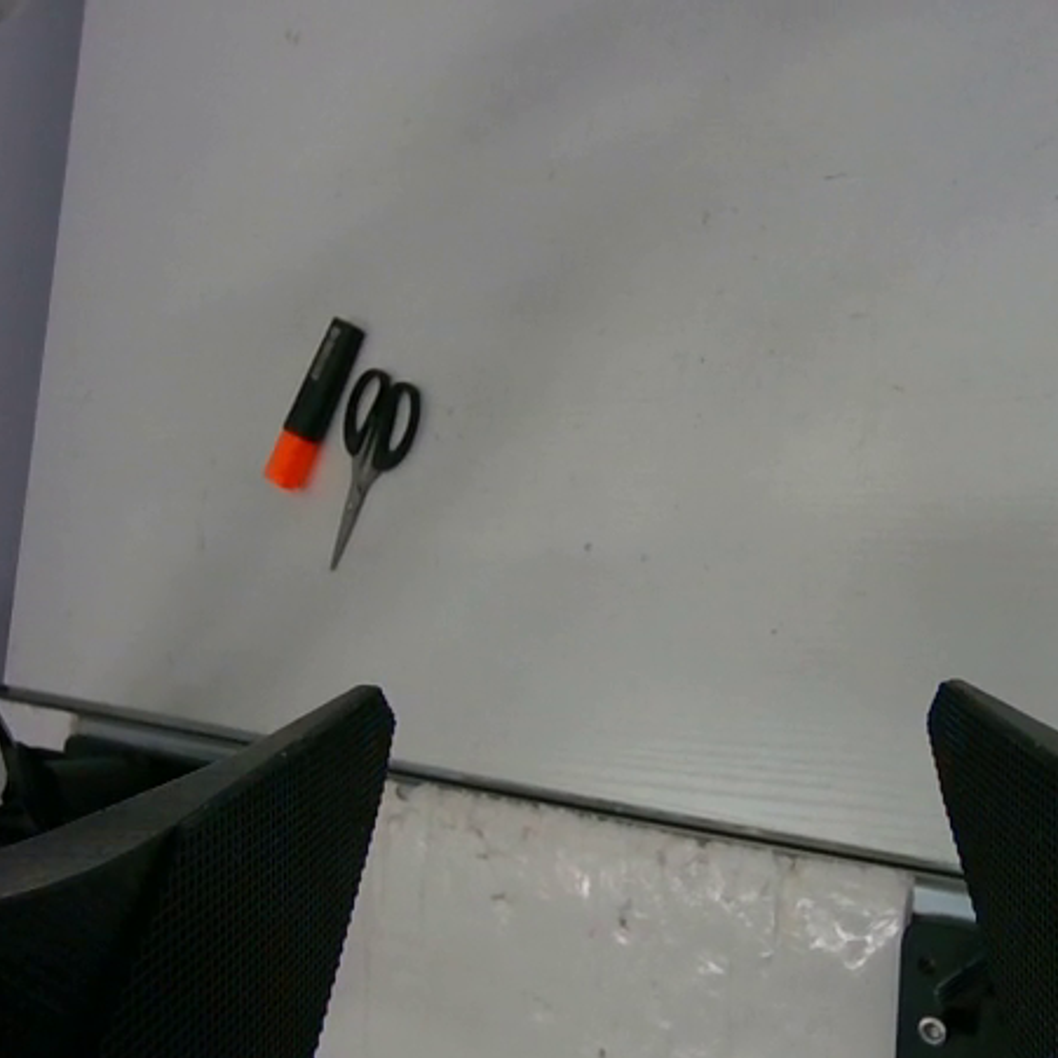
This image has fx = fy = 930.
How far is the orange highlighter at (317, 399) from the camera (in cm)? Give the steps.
Real size ≈ 10.4 cm
Endpoints: (280, 487), (350, 325)
Size in pixels = sqrt((350 - 280)^2 + (487 - 325)^2) = 176 px
Depth = focal length * real size / size in pixels = 930 * 10.4 / 176 = 55.0 cm
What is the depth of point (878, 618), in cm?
35.6
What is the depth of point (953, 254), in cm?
35.5
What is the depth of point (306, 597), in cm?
54.2
